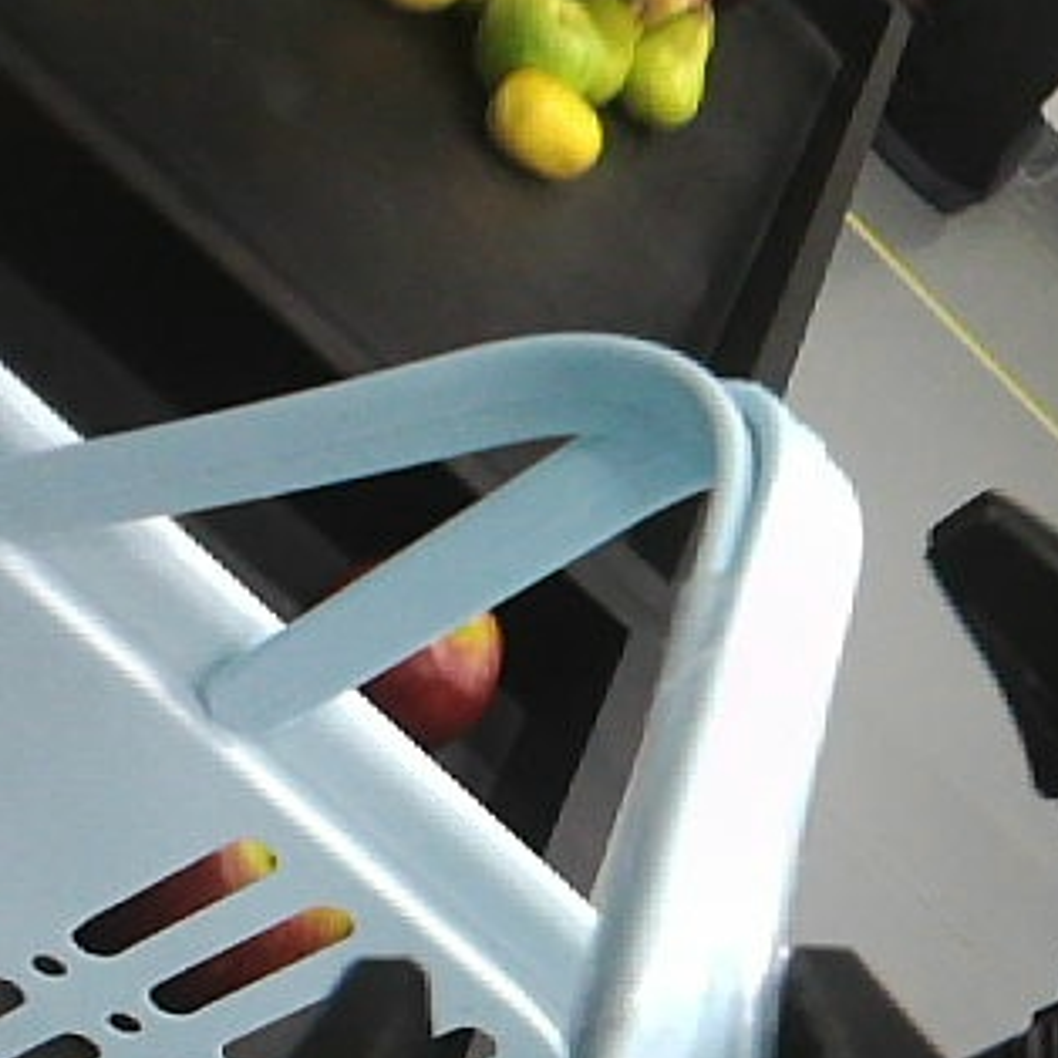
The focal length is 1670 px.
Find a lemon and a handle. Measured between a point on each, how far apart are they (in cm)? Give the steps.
Lemon: pixel (544, 122), depth ≈ 104.9 cm
Handle: pixel (655, 432), depth ≈ 15.9 cm
Gap in the image plane ≈ 31.1 cm
Depth gap = 104.9 - 15.9 = 89.0 cm
Total distance = √(gap in the image plane² + depth gap²) = √(31.1² + 89.0²) = 94.3 cm
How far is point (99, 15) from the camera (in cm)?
85.9
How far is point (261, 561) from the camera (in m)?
0.69
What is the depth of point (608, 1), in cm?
109.5
